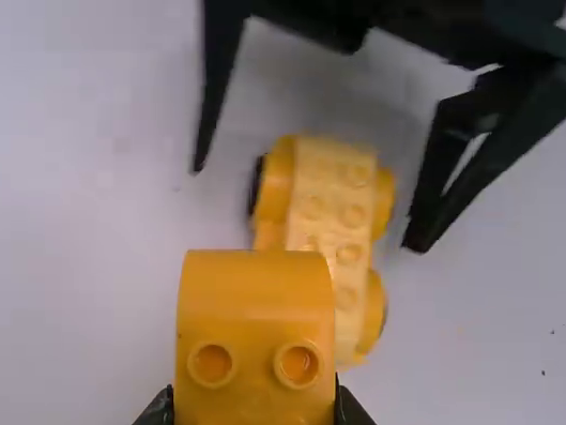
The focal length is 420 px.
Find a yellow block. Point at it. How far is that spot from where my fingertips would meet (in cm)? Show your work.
Where the fingertips would meet: at (244, 412), depth ≈ 9.5 cm
Yellow block: at (256, 380), depth ≈ 8.2 cm
Forward = object depth - fingertip depth = 8.2 - 9.5 = -1.3 cm
Right of the fingertips ≈ 0.2 cm
Down from the fingertips ≈ -1.1 cm
Distance = sqrt(forward^2 + right^2 + down^2) = sqrt((-1.3)^2 + 0.2^2 + (-1.1)^2) = 1.7 cm
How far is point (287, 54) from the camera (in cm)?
22.2
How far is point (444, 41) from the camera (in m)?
0.144
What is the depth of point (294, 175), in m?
0.162
